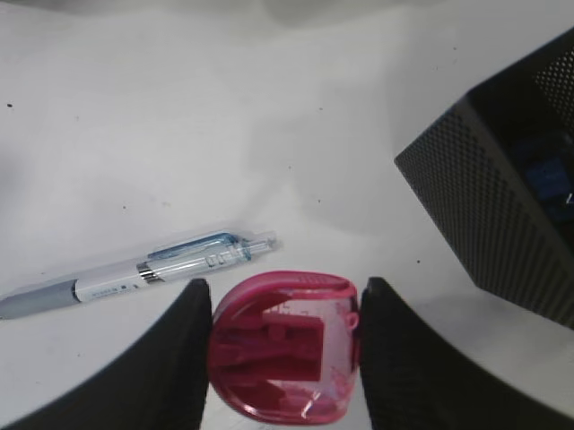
the pink pencil sharpener at (286, 348) depth estimate = 11.3 centimeters.
measured depth of the spot at (262, 166) = 21.4 centimeters.
relative depth the spot at (223, 356) wrt the spot at (112, 368) = 3.3 centimeters.
measured depth of the spot at (411, 224) = 20.6 centimeters.
the spot at (284, 113) distance to camera = 21.5 centimeters.
